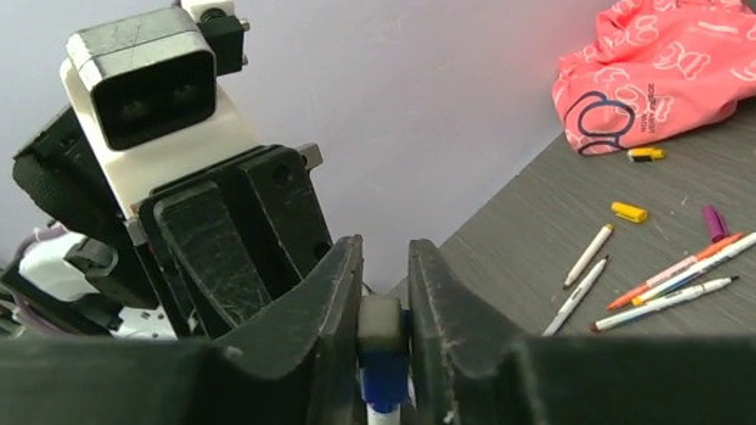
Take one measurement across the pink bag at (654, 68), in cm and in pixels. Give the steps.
Actual size ≈ 26.3 cm
Opposite edges: (564, 131), (745, 5)
Size in pixels = √((745 − 564)² + (131 − 5)²) = 221 px
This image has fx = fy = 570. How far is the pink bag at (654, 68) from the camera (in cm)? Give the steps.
Depth = focal length × actual size / size in pixels = 570 × 26.3 / 221 = 67.8 cm
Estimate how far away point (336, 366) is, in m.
0.079
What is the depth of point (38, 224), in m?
0.688
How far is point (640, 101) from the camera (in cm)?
64.2
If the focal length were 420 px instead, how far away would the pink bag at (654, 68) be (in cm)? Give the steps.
Depth = focal length × actual size / size in pixels = 420 × 26.3 / 221 = 50.0 cm
